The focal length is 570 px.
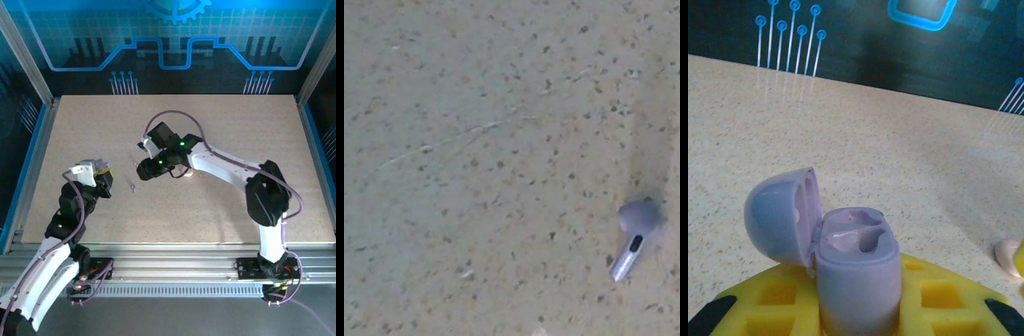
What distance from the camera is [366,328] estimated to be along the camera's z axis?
28.8 centimetres

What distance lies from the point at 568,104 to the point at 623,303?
8.6 centimetres

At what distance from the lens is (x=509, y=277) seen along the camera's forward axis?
0.247 meters

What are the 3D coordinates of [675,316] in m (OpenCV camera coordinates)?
(0.062, 0.056, 0.205)

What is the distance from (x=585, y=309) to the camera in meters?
0.225

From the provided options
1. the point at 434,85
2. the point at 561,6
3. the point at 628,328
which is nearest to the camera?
the point at 628,328

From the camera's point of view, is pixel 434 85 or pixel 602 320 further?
pixel 434 85

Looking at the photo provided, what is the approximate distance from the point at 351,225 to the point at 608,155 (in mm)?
146

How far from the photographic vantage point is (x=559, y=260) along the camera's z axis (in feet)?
0.770

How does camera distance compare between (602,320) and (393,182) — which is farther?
(393,182)

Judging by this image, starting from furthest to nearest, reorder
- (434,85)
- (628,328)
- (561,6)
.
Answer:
(434,85)
(561,6)
(628,328)

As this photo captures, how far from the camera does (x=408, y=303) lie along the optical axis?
27.5 cm

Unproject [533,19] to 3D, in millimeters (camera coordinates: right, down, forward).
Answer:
(10, -65, 258)

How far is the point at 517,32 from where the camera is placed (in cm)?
26.1

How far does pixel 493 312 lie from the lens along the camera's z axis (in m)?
0.249

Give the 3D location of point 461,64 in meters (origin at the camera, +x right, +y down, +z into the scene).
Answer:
(-0.023, -0.048, 0.276)

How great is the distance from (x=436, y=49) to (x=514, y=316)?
0.133 metres

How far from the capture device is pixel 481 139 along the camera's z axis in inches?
10.42

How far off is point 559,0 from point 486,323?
0.145 m

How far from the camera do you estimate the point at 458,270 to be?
0.860 feet

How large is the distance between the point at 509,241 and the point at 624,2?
11.1cm

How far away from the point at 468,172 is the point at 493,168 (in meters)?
0.014

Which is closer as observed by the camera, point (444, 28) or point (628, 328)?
point (628, 328)
